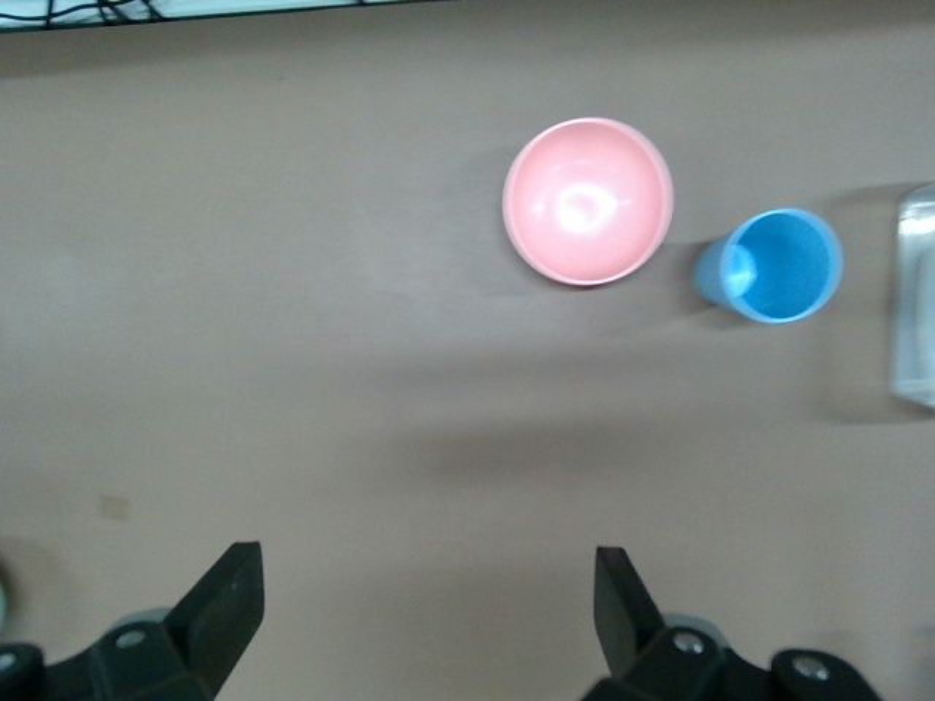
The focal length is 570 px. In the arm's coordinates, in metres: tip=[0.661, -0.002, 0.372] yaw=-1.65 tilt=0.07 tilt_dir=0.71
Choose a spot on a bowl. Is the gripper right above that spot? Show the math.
Bowl: at (589, 186)
Spot straight below the gripper: (475, 388)
Offset right in the picture ≈ 0.105 m
Offset up in the picture ≈ 0.183 m
Picture right, in the arm's axes = (cos(yaw), sin(yaw)) = (cos(-1.65), sin(-1.65)) = (-0.079, -0.997)
Picture up, in the arm's axes = (-sin(yaw), cos(yaw)) = (0.997, -0.079)
Move = offset right × picture right + offset up × picture up = 0.105 × (-0.079, -0.997) + 0.183 × (0.997, -0.079) = (0.174, -0.119) m
Target = tip + move = (0.661, -0.002) + (0.174, -0.119) = (0.835, -0.121) m
Distance to move = √(0.174² + (-0.119)²) = 0.211 m
Lined up (within 0.02 m)? 0.211 ≥ 0.02, so no
